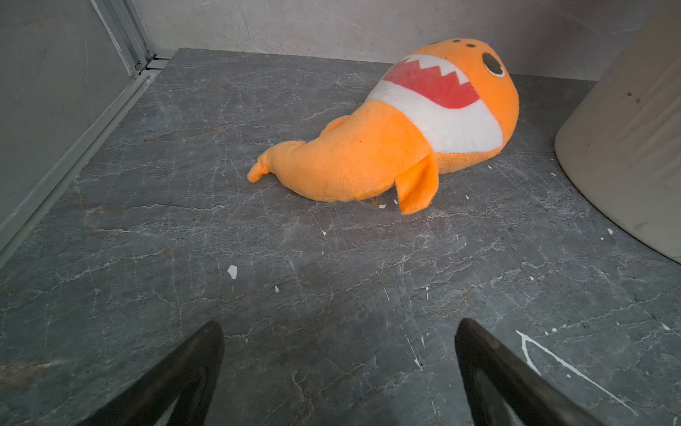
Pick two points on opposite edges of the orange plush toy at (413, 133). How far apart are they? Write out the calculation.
Real size ≈ 17.1 cm
Endpoints: (315, 199), (506, 71)
Size in pixels = √((506 - 315)² + (199 - 71)²) = 230 px
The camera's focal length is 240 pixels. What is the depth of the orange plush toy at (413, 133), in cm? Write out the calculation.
Distance from the camera = focal length × real size / size in pixels = 240 × 17.1 / 230 = 17.8 cm
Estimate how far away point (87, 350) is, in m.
0.136
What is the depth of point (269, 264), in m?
0.175
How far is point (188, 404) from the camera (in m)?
0.079
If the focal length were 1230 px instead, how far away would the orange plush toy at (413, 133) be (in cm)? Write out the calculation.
Distance from the camera = focal length × real size / size in pixels = 1230 × 17.1 / 230 = 91.4 cm
